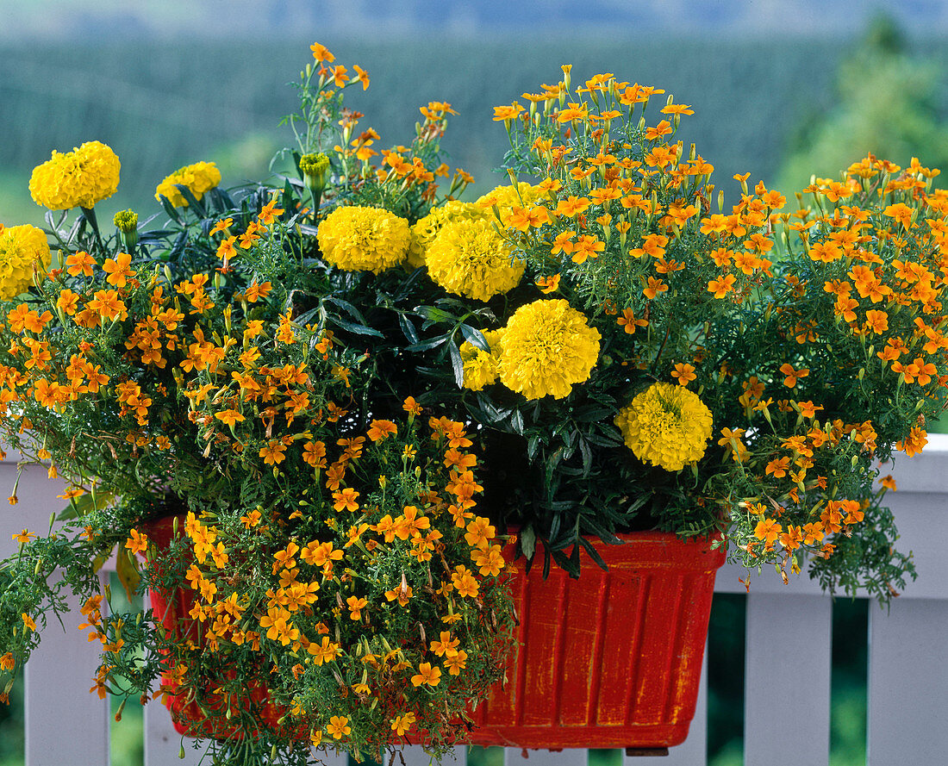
the point at <410, 365> vs the yellow pompom marigold flower seen at <547, 350>, which is further away
A: the yellow pompom marigold flower seen at <547, 350>
B: the point at <410, 365>
B: the point at <410, 365>
What distance separates the dark green leaf seen at <353, 327> from the yellow pompom marigold flower seen at <547, 350>?
A: 45.4 centimeters
B: 14.9 centimeters
C: 26.0 centimeters
D: 8.6 centimeters
B: 14.9 centimeters
Quick one: depth of the red plastic planter box seen at <569, 651>?
A: 93.8 centimeters
B: 50.4 centimeters
A: 93.8 centimeters
